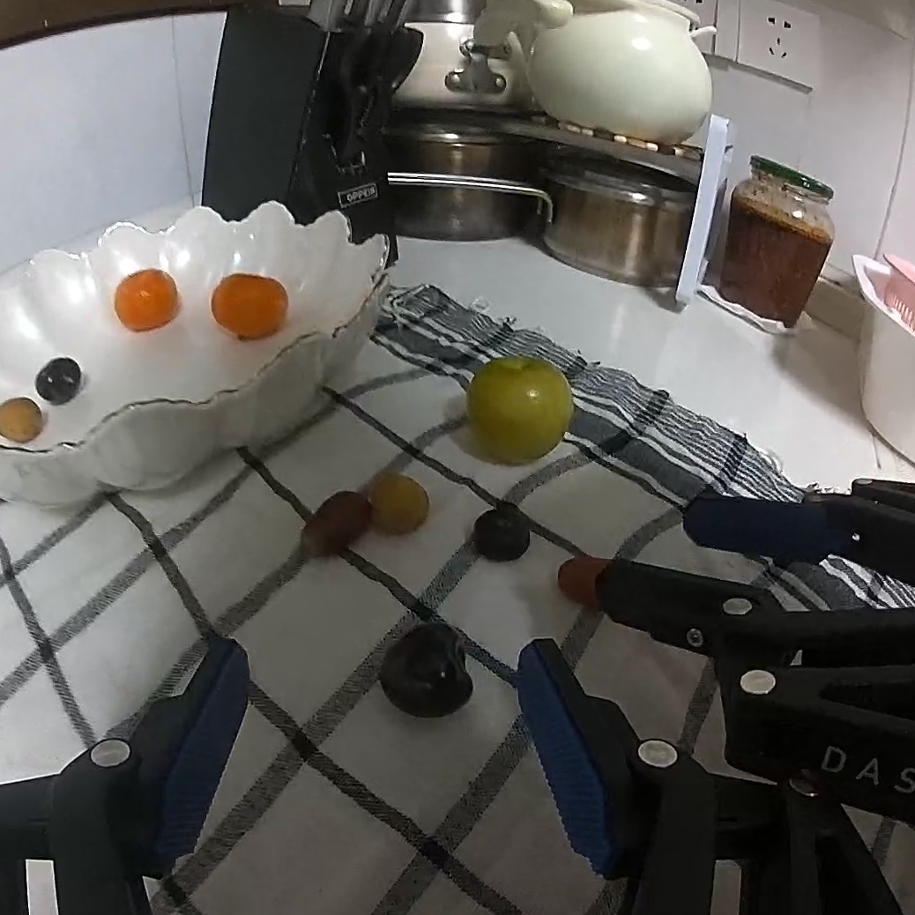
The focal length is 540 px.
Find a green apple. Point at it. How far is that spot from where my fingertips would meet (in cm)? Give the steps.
Where the fingertips would meet: pixel (381, 650), depth ≈ 13.1 cm
Green apple: pixel (518, 397), depth ≈ 21.7 cm
Forward = object depth − fingertip depth = 21.7 − 13.1 = 8.6 cm
Right of the fingertips ≈ 5.7 cm
Down from the fingertips ≈ -8.1 cm
Total distance = √(forward² + right² + down²) = √(8.6² + 5.7² + (-8.1)²) = 13.1 cm
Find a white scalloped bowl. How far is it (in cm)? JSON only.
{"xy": [264, 381], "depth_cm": 18.2}
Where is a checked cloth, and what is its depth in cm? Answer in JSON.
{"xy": [381, 887], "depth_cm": 12.3}
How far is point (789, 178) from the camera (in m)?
0.289
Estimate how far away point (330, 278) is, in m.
0.300
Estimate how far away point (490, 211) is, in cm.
45.0
